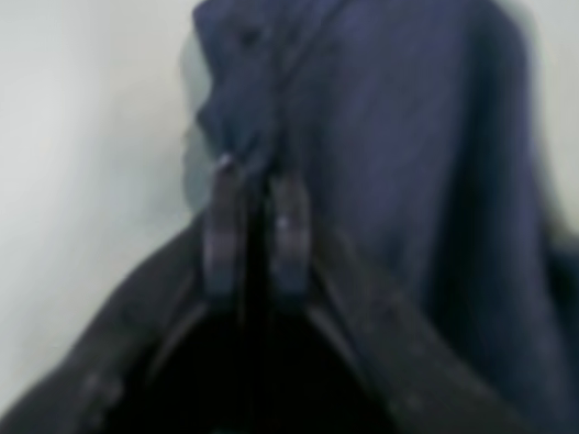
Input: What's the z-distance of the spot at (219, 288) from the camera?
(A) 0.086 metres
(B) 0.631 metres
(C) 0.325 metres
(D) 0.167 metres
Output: (A) 0.086 metres
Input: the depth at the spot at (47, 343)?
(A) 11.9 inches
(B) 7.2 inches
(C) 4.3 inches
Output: (C) 4.3 inches
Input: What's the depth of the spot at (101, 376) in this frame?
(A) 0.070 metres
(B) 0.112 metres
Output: (A) 0.070 metres
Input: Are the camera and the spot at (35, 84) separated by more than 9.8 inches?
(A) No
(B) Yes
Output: (A) No
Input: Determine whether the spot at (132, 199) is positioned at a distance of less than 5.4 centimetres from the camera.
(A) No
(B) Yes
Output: (A) No
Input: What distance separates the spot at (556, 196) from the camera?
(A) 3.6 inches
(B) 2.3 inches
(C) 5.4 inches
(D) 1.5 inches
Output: (C) 5.4 inches
